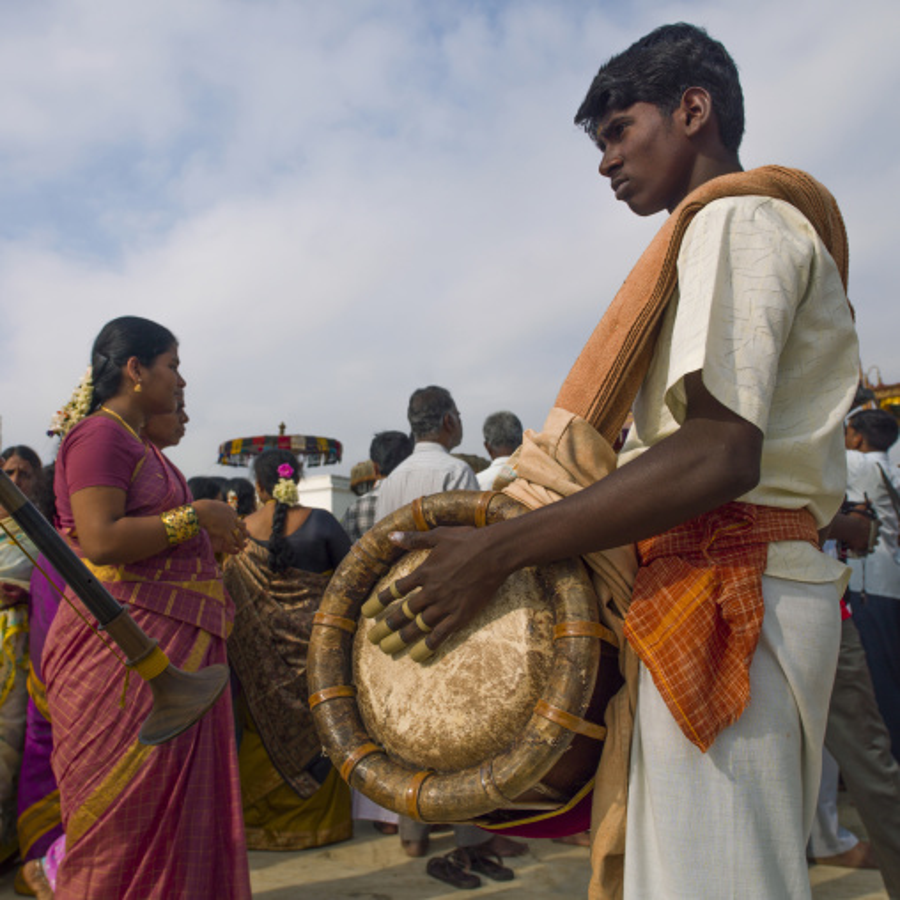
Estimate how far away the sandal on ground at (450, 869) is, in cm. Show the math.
Endpoints: (428, 861), (482, 884)
Physical size: about 25.6 cm
Size in pixels = sqrt((482 - 428)^2 + (884 - 861)^2) = 59 px
Focal length: about 820 px
Distance from the camera = focal length * physical size / size in pixels = 820 * 25.6 / 59 = 355.8 cm
